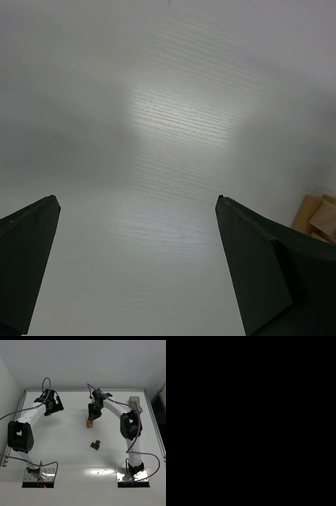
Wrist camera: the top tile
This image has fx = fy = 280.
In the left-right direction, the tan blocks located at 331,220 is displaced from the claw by 20 cm right.
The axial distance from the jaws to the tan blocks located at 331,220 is 6 cm.
